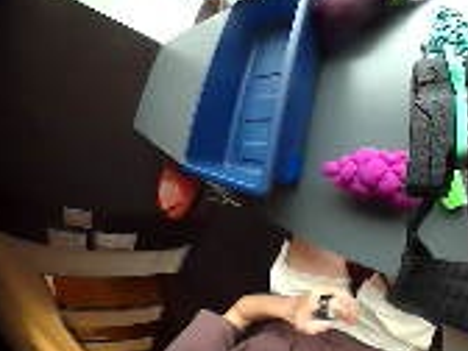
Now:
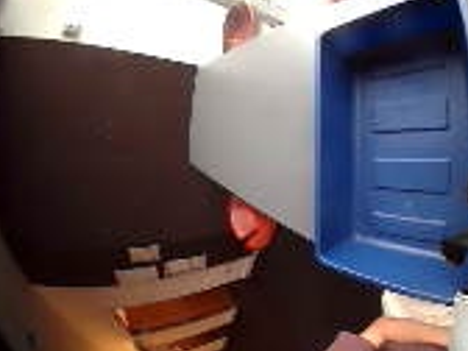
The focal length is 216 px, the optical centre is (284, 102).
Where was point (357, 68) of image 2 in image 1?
[264, 35]
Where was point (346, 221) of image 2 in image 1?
[221, 149]
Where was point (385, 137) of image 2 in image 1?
[267, 83]
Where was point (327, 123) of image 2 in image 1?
[223, 63]
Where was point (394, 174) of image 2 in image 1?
[266, 110]
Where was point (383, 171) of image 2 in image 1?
[260, 109]
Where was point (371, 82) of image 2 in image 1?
[269, 44]
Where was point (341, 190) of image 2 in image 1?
[223, 119]
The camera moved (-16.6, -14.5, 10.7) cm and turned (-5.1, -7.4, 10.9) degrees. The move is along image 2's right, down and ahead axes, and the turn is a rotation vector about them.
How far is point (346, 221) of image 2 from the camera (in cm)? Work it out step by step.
In image 1: (221, 149)
Lens distortion: too large to triangulate
Estimated depth ≈ 35.9 cm
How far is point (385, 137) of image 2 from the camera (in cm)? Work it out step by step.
In image 1: (267, 83)
Lens distortion: too large to triangulate
Estimated depth ≈ 35.8 cm
